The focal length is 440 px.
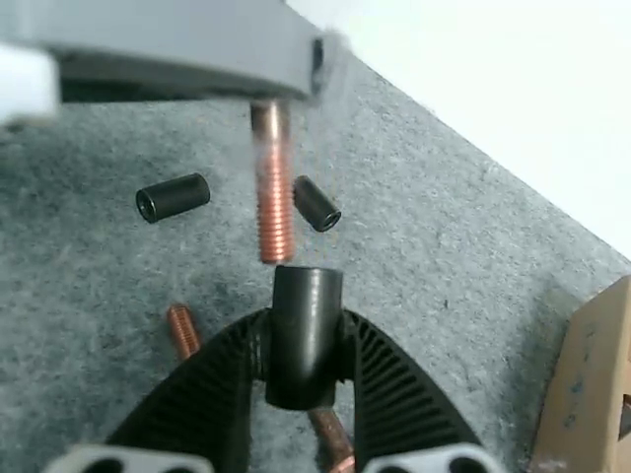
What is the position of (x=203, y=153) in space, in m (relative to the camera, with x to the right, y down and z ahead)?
(-0.078, -0.053, 0.279)

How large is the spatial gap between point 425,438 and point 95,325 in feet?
0.502

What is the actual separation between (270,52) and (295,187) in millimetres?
196

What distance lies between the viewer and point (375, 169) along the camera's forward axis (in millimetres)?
342

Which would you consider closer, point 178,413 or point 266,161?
point 178,413

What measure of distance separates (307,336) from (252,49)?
72 mm

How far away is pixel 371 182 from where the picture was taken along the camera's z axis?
32.8 cm

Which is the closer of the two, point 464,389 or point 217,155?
point 464,389

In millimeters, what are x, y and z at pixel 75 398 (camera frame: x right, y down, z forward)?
(-93, 59, 164)

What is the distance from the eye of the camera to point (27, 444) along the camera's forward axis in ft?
0.489

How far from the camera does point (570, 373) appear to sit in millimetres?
247

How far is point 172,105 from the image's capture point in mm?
298

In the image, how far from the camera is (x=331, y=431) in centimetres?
18.4

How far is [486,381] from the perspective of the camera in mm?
244

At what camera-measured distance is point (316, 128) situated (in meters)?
0.349

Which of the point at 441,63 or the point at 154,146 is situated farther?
the point at 441,63

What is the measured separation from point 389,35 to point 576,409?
368 millimetres

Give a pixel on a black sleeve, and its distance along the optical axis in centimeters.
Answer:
[303, 331], 11.7 centimeters
